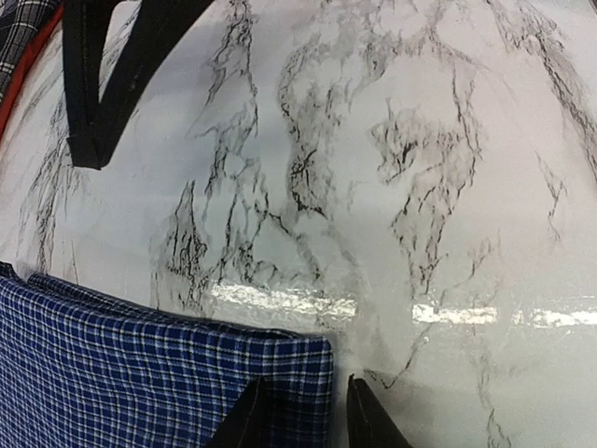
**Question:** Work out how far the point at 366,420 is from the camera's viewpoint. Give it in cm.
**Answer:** ~7.0cm.

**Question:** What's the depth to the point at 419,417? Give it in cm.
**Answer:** ~9.0cm.

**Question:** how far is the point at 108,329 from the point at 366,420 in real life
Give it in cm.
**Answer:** ~10.4cm.

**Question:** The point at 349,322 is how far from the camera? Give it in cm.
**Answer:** ~10.2cm.

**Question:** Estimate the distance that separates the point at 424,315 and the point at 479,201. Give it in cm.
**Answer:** ~4.4cm.

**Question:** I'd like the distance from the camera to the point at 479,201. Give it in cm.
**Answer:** ~9.9cm.

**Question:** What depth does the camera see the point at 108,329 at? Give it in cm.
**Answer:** ~10.8cm.

